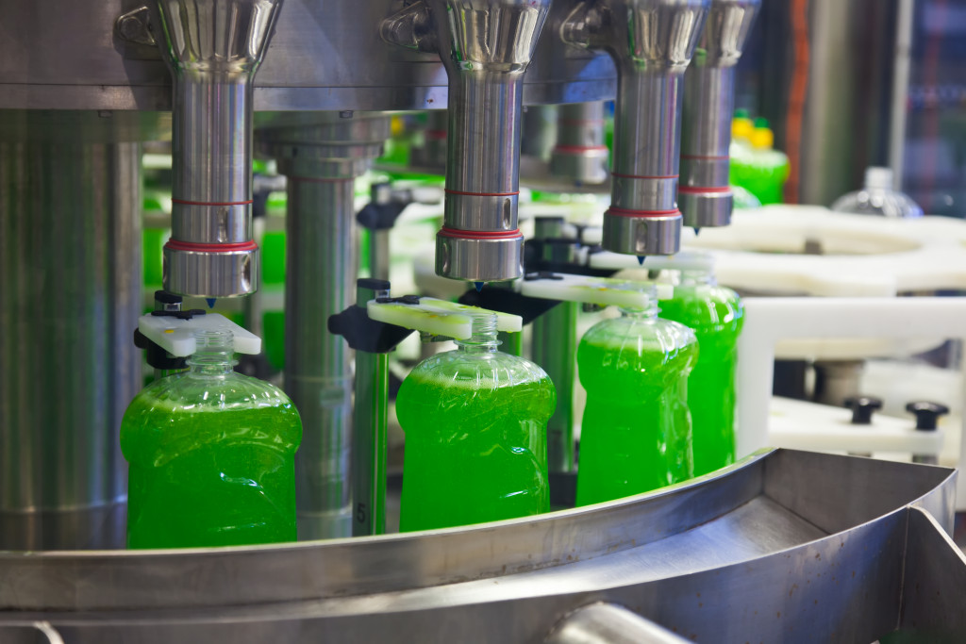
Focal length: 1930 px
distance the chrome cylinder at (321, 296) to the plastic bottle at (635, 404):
0.27 m.
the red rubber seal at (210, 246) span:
0.05 m.
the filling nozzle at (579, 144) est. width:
0.05 m.
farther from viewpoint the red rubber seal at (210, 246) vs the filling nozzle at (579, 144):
The filling nozzle.
